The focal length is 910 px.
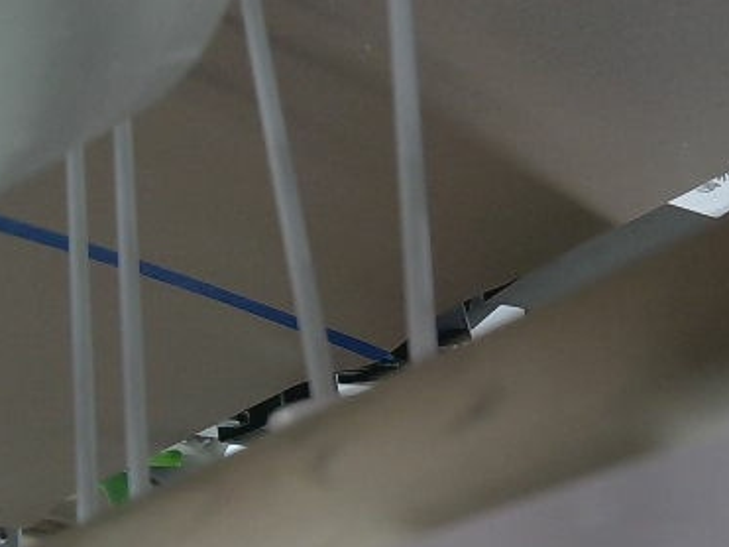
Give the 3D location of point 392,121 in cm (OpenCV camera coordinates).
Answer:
(1.0, -5.2, 31.7)

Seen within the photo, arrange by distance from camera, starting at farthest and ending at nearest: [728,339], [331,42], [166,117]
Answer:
[166,117] > [331,42] > [728,339]

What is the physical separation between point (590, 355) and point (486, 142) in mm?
286

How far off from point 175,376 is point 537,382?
1.462 feet

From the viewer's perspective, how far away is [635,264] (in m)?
0.059

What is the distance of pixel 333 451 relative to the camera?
71 mm

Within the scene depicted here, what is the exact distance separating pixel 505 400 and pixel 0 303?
369mm

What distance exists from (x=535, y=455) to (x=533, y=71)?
25.8 cm

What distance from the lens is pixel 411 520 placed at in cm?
7.0

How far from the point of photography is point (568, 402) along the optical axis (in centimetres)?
5.9

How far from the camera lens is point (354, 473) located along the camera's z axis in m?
0.069

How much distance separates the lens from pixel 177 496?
8.4cm

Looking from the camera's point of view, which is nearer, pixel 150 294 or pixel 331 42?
pixel 331 42

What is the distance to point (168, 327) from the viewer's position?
438mm

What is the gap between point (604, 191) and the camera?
1.245 feet

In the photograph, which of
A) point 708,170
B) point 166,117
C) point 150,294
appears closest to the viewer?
point 166,117

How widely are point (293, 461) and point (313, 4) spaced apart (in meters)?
0.212

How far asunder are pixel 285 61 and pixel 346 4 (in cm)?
2.9

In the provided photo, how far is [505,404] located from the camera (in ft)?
0.201

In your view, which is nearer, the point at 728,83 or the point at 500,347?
the point at 500,347

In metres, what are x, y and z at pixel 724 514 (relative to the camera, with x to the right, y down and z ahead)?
(0.045, 0.030, 0.108)

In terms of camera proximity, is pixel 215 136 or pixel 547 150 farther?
pixel 547 150

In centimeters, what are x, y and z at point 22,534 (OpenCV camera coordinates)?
(-25.8, 19.8, 70.6)
